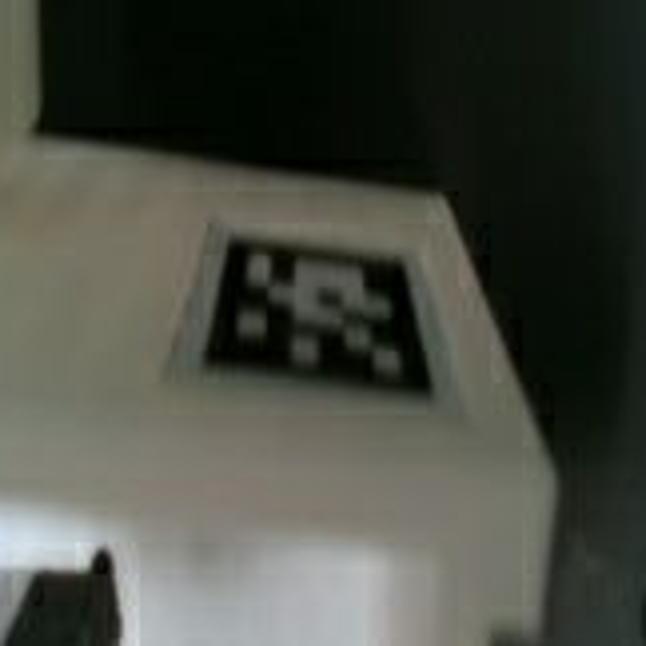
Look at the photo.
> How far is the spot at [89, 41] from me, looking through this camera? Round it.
Roughly 3 in
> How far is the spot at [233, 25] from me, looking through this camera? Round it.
Roughly 3 in
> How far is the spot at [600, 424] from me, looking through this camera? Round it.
Roughly 4 in
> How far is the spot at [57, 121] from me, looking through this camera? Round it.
Roughly 3 in
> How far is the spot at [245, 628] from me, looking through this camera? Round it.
Roughly 4 in
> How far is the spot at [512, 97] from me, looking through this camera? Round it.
Roughly 3 in
